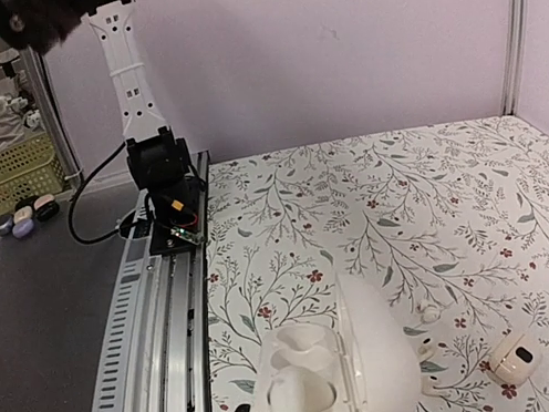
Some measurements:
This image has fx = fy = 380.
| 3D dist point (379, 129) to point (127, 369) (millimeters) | 684 |
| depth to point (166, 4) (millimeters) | 610 |
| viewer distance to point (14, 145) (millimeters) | 838 |
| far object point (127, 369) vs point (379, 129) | point (379, 129) |
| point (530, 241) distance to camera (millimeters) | 421 |
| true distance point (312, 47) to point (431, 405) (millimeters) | 640 |
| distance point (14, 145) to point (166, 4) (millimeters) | 578 |
